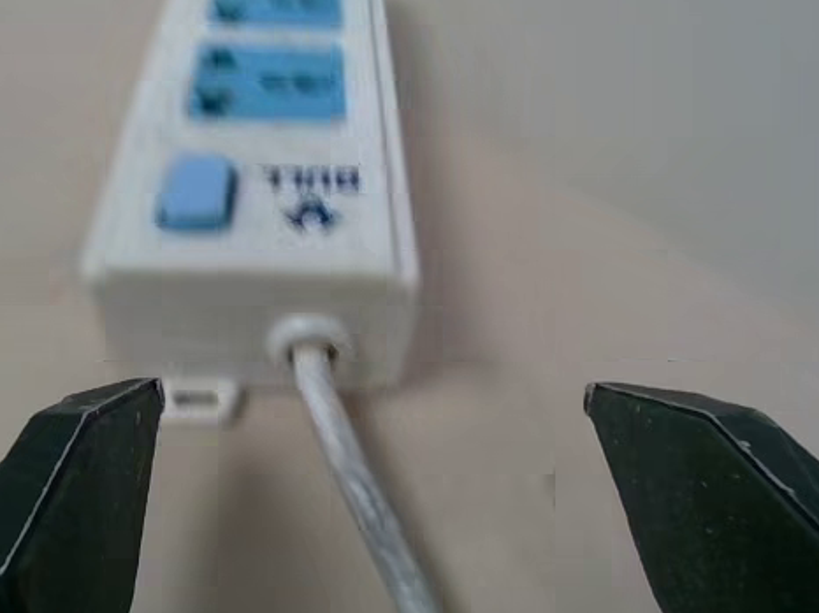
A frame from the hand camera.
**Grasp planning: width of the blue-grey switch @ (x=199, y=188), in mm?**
13 millimeters.

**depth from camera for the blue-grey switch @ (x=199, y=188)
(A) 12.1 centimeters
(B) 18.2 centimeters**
A

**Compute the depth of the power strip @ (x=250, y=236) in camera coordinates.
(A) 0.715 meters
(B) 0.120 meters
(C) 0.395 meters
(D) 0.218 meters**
B

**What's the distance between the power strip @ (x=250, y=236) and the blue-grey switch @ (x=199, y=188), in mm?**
13 millimeters.

